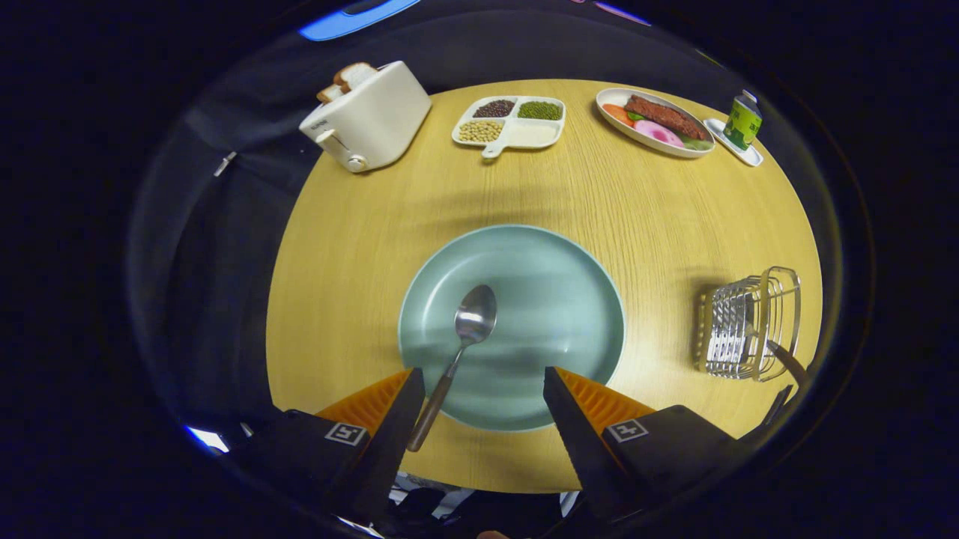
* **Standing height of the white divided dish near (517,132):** 2.2 cm
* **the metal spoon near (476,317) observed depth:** 21.8 cm
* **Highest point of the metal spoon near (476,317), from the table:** 3.6 cm
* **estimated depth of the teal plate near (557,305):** 20.9 cm
